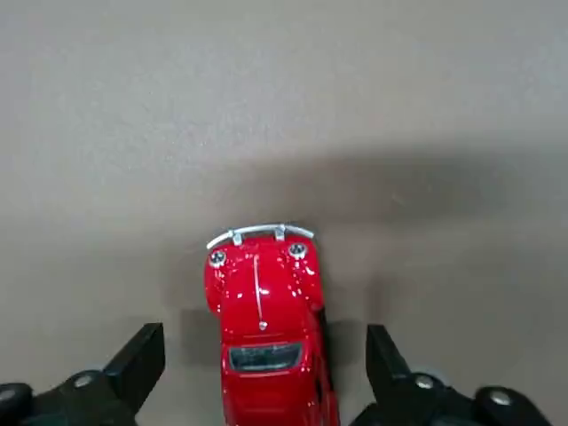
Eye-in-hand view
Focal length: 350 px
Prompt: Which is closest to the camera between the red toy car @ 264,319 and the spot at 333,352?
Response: the red toy car @ 264,319

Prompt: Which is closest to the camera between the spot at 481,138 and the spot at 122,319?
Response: the spot at 481,138

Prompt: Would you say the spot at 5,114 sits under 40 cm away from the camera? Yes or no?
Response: yes

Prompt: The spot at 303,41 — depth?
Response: 13.3 cm

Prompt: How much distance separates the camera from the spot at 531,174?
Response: 13.5 cm

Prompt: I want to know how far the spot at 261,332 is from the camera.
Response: 12.2 cm

